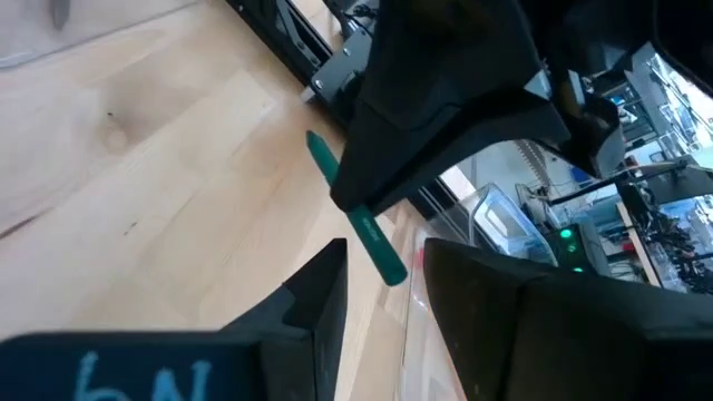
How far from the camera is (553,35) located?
0.110 m

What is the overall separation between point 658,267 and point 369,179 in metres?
3.998

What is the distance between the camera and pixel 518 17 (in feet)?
0.284

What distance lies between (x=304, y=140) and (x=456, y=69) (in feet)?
0.929

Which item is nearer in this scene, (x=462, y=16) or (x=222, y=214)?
(x=462, y=16)

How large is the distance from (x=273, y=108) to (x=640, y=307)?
350mm

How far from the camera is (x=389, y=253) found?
116 millimetres

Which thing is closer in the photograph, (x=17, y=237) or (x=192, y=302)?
(x=17, y=237)

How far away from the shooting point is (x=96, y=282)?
194 mm

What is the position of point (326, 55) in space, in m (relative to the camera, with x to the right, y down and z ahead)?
(-0.035, -0.175, 0.433)

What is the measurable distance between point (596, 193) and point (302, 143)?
15.018 feet

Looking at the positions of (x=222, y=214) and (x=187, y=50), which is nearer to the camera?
(x=222, y=214)

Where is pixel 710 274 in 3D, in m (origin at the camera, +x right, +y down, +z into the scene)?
(2.938, 0.619, 2.964)

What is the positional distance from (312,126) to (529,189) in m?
4.665

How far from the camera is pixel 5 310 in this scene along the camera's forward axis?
6.49 inches

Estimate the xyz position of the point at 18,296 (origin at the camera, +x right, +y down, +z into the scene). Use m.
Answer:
(-0.161, 0.046, 0.170)

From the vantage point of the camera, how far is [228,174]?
287 millimetres

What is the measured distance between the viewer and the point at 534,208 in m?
4.270

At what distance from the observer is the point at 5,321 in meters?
0.163

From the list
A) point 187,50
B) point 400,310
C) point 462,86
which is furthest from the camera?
point 400,310

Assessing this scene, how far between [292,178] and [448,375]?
0.874 ft

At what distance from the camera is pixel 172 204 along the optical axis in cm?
24.3

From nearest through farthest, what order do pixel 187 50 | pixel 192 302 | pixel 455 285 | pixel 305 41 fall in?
pixel 455 285
pixel 192 302
pixel 187 50
pixel 305 41
